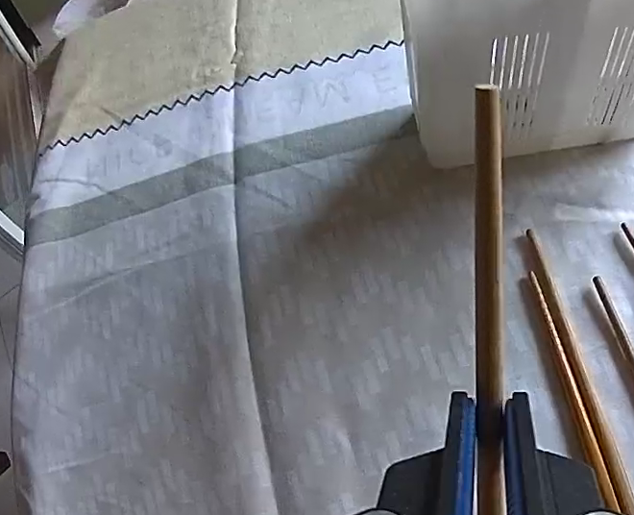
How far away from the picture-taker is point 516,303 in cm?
26.5

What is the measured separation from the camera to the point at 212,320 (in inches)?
11.60

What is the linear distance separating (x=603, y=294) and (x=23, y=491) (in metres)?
0.321

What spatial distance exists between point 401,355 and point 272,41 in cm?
22.5

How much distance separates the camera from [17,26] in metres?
1.484

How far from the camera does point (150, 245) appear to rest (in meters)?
0.322

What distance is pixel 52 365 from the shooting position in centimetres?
30.5

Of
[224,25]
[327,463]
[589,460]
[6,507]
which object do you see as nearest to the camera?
[589,460]

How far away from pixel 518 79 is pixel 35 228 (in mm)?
292

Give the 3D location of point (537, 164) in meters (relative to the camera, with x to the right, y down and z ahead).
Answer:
(0.115, -0.050, 0.293)

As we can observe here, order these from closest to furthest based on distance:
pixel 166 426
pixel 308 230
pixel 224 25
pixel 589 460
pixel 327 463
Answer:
1. pixel 589 460
2. pixel 327 463
3. pixel 166 426
4. pixel 308 230
5. pixel 224 25

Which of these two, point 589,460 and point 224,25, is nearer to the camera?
point 589,460

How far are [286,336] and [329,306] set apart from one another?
2.5 cm

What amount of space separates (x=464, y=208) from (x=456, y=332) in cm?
6.6

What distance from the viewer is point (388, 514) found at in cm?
8.1

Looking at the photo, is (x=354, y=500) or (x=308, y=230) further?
(x=308, y=230)

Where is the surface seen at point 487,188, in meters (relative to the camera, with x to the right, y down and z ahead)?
(0.038, -0.016, 0.130)

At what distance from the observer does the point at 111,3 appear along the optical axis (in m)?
1.384

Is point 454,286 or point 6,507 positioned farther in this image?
point 6,507

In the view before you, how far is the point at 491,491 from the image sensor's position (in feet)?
0.394

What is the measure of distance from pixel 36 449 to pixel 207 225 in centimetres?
15.6

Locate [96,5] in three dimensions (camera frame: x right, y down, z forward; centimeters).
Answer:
(-62.0, -64.1, 139.1)

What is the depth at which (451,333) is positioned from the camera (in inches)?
10.47
